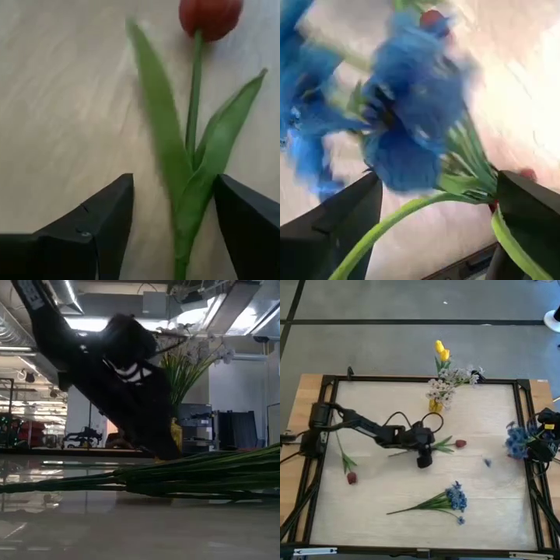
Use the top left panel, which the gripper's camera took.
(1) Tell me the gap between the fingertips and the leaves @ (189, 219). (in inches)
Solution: approx. 0.6 inches
